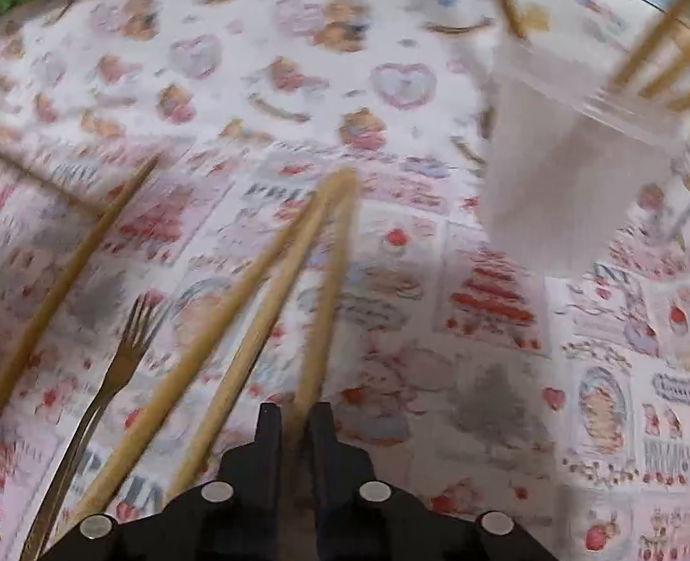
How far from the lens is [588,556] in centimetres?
9.5

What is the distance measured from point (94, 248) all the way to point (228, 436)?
0.442ft

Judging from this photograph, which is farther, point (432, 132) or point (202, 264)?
point (432, 132)

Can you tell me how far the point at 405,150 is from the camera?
24.9 centimetres

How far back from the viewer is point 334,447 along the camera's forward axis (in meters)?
0.10

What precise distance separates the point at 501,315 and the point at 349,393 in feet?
0.26

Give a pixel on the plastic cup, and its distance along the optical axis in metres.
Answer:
[552, 175], 0.149 metres

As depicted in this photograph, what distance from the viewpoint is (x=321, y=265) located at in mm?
180

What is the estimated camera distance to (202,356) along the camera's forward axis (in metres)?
0.14

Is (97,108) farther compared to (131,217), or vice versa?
(97,108)

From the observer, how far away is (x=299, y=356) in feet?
0.48

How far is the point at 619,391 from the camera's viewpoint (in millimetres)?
141

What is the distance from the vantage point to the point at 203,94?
237 millimetres

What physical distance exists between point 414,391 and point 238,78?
8.36 inches

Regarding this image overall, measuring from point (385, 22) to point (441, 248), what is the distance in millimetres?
130

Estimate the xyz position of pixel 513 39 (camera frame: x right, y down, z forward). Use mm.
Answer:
(74, -102, 134)

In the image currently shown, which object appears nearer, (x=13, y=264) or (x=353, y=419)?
(x=353, y=419)

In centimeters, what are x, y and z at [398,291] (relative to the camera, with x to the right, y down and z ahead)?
(2.3, 0.5, 17.2)
